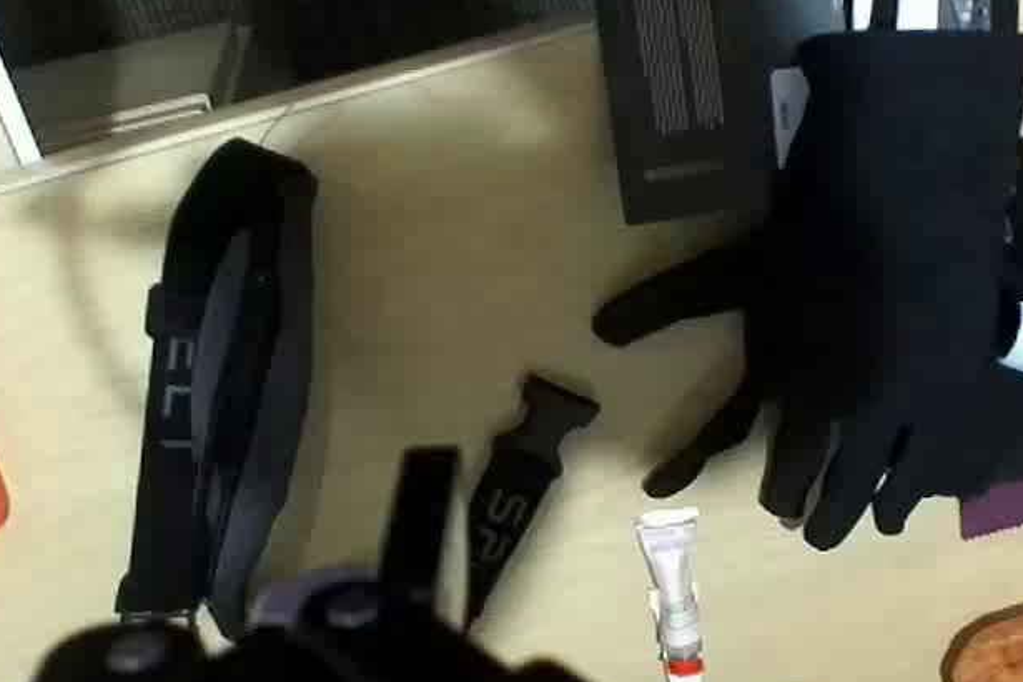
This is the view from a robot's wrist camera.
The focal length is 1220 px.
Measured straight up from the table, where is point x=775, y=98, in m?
0.017

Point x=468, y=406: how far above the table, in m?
0.000

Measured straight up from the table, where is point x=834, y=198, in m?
0.044

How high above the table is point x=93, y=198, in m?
0.000

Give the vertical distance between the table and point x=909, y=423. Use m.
0.057

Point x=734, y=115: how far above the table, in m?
0.018

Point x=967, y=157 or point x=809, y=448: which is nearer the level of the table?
point x=809, y=448

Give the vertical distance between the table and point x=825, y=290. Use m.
0.044

